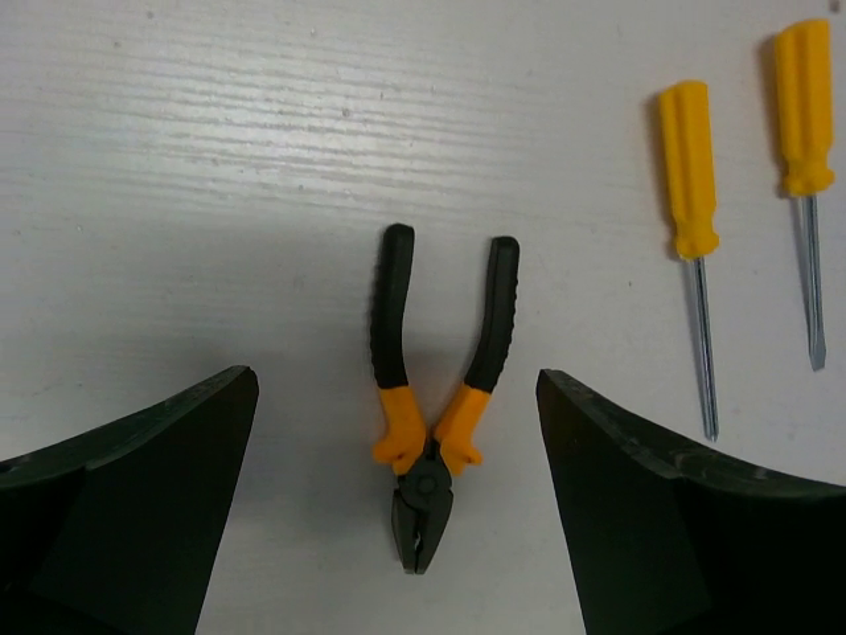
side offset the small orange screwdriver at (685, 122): Right: 10.8 cm.
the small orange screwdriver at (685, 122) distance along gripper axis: 10.2 cm.
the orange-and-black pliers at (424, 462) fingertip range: 6.7 cm.
